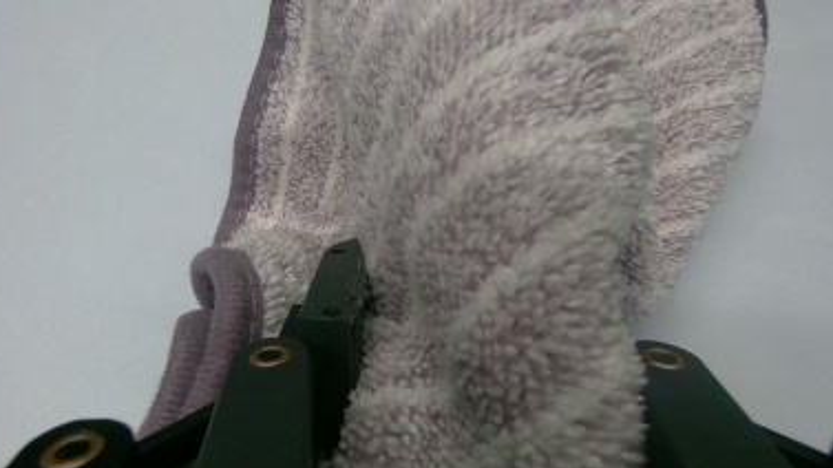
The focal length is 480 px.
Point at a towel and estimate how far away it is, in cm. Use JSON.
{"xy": [498, 137], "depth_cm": 6.6}
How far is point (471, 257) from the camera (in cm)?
6.7
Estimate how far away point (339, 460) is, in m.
0.075
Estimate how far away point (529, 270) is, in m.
0.063
